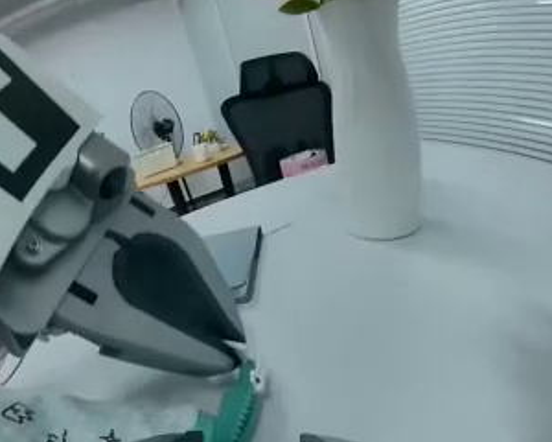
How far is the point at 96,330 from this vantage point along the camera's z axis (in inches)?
3.80

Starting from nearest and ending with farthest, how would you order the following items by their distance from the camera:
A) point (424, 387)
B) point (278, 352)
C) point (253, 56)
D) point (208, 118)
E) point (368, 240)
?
1. point (424, 387)
2. point (278, 352)
3. point (368, 240)
4. point (253, 56)
5. point (208, 118)

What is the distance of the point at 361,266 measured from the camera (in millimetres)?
258

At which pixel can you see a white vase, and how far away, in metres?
(381, 118), 0.254 metres

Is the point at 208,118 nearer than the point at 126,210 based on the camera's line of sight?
No

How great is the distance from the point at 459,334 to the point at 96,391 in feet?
0.903

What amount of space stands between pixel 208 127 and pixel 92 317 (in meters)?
3.148

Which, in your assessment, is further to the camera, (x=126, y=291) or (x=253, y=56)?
(x=253, y=56)

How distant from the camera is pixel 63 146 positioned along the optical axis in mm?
95

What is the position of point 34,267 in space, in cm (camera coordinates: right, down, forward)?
(-9.4, 1.3, 8.5)

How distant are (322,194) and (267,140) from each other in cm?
85.9

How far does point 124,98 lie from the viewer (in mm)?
2628

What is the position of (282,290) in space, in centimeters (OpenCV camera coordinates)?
(0.6, 6.3, 24.9)

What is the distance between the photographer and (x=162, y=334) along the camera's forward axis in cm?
11.8

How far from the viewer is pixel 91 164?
106 mm

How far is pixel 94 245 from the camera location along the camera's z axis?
11.6cm

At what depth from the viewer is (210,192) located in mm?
3249

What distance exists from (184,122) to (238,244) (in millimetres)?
2932
